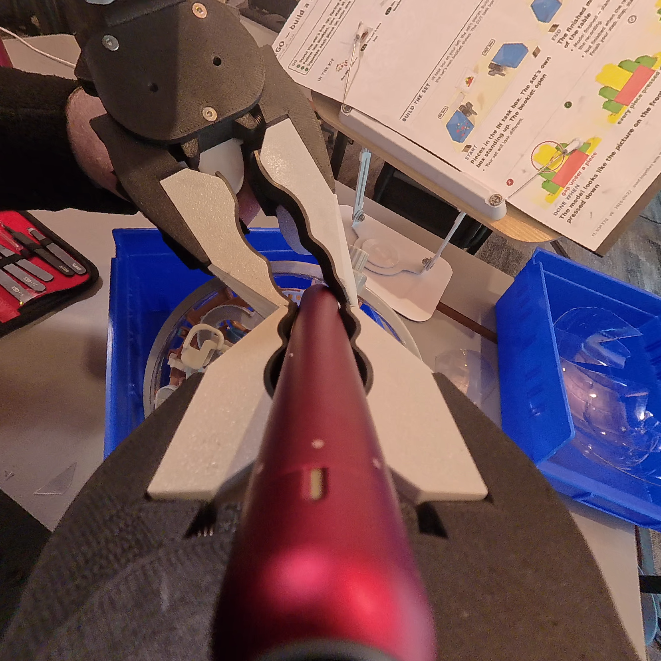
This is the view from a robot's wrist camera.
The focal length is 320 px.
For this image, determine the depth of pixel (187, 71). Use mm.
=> Pixel (187, 71) sits about 138 mm away.
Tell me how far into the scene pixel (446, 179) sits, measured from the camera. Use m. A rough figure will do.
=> I'd estimate 0.34 m.
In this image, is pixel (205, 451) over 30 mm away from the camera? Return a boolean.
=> True
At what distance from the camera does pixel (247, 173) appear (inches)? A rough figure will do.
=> Looks like 7 in.
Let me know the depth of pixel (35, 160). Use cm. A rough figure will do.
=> Roughly 20 cm.
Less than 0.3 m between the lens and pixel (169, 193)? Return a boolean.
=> True
